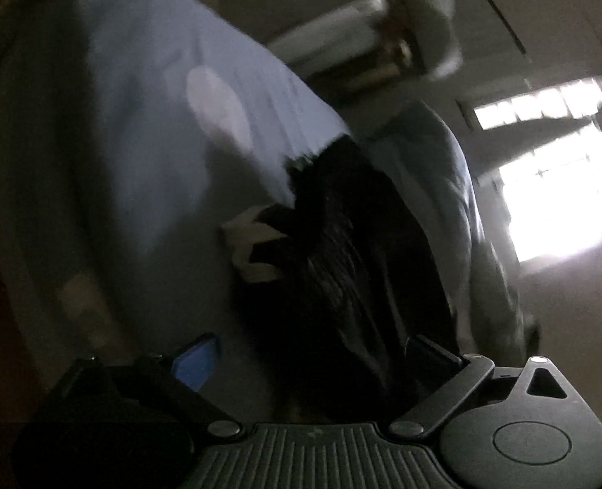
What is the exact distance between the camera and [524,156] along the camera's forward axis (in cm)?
108.9

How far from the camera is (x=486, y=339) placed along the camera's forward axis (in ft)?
2.84

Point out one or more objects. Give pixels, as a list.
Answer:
- pale blue bed sheet [148,119]

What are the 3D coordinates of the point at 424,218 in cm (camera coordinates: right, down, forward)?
(34.5, -7.7, 81.4)

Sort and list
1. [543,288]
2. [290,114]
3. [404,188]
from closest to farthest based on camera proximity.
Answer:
1. [290,114]
2. [404,188]
3. [543,288]

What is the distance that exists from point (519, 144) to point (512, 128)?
0.08 m

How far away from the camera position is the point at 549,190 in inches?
47.44

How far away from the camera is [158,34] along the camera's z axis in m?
0.14

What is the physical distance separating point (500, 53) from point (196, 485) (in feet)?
5.38

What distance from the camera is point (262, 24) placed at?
692mm

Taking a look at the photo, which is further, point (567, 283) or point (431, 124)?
point (567, 283)

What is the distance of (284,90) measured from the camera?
35.3cm

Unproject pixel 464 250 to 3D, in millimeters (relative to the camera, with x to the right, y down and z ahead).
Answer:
(467, 12, 793)

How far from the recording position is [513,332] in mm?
837

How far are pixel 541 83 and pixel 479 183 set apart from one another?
732 millimetres

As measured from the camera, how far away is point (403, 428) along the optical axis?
0.189 ft

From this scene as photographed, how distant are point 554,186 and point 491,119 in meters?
0.50

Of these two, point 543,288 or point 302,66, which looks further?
point 543,288
